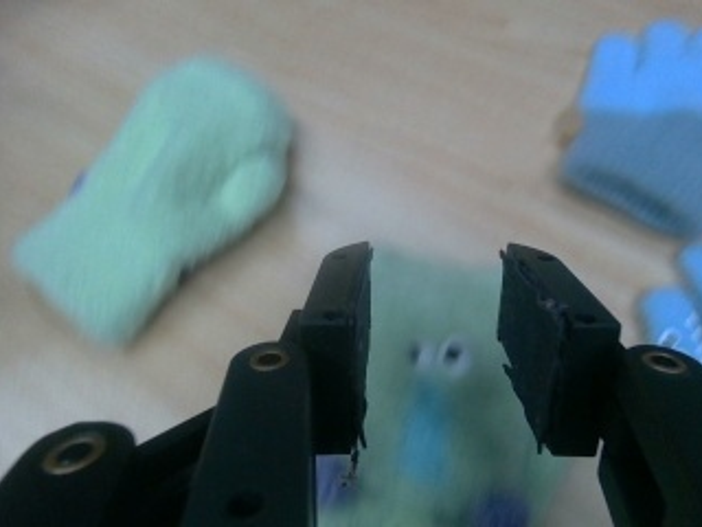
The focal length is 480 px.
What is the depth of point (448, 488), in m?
0.142
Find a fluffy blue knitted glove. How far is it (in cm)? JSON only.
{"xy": [683, 102], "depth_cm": 20.1}
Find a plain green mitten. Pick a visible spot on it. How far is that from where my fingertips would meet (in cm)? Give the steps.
Where the fingertips would meet: at (427, 290), depth ≈ 11.2 cm
Plain green mitten: at (185, 178), depth ≈ 17.0 cm
Ahead = object depth − fingertip depth = 17.0 − 11.2 = 5.8 cm
Right of the fingertips ≈ -8.2 cm
Down from the fingertips ≈ -3.7 cm
Straight-line distance = √(ahead² + right² + down²) = √(5.8² + (-8.2)² + (-3.7)²) = 10.7 cm
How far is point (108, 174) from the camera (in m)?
0.178
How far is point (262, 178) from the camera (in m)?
0.176
